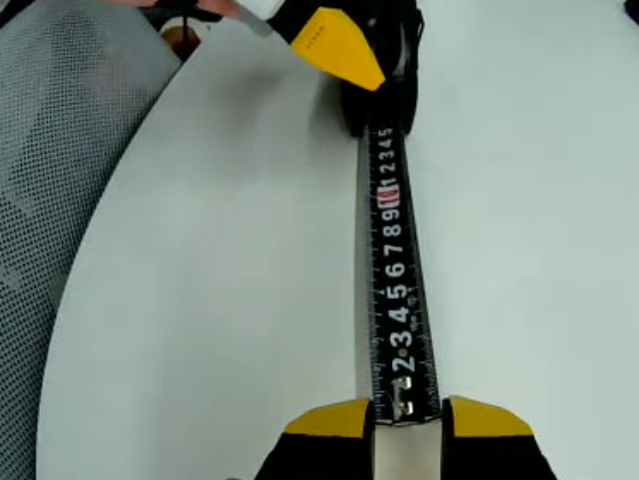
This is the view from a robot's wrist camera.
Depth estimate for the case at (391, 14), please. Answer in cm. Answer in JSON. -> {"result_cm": 17.5}
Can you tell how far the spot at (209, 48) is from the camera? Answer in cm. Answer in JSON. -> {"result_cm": 34.1}
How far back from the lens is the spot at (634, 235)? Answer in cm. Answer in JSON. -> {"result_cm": 14.9}
